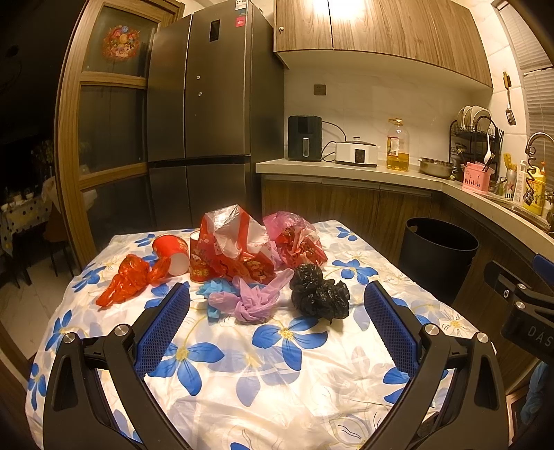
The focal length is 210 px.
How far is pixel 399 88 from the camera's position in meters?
1.124

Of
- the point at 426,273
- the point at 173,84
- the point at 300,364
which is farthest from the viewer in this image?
the point at 173,84

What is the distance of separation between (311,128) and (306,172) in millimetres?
428

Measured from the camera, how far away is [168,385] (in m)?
0.166

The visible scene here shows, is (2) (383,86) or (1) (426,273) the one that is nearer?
(1) (426,273)

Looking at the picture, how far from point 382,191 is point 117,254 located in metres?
1.084

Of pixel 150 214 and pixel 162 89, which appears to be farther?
pixel 150 214

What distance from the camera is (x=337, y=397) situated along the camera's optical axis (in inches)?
6.97

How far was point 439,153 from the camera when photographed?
3.905 feet

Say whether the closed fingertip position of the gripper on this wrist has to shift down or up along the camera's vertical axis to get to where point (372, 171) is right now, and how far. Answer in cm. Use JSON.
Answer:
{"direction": "up", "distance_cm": 29.2}

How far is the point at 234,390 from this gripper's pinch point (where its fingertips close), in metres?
0.157

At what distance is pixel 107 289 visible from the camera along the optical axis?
259 millimetres

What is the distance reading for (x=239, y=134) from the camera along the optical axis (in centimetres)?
91.8

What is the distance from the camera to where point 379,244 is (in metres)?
1.035

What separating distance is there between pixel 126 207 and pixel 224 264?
3.939ft

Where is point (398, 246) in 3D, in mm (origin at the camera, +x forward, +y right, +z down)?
(1006, 658, 106)

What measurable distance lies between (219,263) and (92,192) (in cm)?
108.8

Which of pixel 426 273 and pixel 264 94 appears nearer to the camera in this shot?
pixel 426 273

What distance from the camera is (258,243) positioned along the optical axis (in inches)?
13.21

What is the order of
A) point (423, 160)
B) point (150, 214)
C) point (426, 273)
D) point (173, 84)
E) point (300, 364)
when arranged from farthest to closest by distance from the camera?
point (150, 214) → point (423, 160) → point (173, 84) → point (426, 273) → point (300, 364)

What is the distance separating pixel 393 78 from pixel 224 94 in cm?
122.3

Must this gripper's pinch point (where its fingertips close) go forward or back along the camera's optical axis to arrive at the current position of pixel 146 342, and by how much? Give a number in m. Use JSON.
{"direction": "back", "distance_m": 0.069}

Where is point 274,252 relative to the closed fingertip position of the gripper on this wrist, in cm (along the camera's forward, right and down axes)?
(27.7, -0.2, 1.6)

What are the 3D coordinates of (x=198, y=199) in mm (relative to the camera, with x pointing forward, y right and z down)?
(1105, -417, -144)

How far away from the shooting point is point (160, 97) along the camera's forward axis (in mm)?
957

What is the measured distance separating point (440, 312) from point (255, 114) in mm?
1088

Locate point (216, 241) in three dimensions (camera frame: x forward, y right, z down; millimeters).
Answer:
(298, -84, 21)
